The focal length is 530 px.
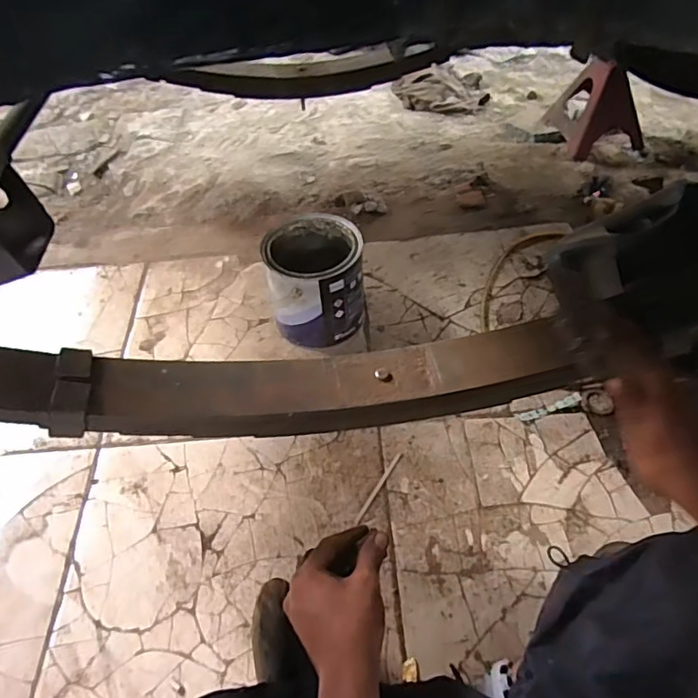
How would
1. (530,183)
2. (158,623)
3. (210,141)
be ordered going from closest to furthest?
(158,623), (530,183), (210,141)

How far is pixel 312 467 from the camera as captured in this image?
2.315ft

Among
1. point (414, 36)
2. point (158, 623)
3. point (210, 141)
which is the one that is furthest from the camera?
point (210, 141)

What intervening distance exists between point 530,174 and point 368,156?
0.330 metres

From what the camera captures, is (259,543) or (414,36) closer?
(414,36)

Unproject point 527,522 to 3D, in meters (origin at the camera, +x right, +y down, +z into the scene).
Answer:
(0.218, 0.212, 0.645)

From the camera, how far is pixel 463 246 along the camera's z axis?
3.093ft

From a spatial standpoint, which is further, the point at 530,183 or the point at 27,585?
the point at 530,183

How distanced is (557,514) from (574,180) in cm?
66.4

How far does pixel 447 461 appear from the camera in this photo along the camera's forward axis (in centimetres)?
70.0

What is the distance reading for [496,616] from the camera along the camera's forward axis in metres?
0.578

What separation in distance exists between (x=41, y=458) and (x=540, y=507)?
2.166 ft

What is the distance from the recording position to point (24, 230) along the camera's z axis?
33.4 centimetres

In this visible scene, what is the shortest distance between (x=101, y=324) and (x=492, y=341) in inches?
25.35

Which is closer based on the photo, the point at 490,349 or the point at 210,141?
the point at 490,349

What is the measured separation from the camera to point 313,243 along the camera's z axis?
843 millimetres

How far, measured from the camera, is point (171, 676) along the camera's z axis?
1.824 feet

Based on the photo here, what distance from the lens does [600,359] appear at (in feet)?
1.485

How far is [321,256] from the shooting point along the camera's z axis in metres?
0.850

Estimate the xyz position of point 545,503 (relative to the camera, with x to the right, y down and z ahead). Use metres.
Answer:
(0.245, 0.193, 0.660)

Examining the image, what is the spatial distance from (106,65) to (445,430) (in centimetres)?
61.7

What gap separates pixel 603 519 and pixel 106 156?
3.876 feet

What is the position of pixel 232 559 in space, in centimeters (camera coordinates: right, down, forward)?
(-14.0, 25.2, 63.5)
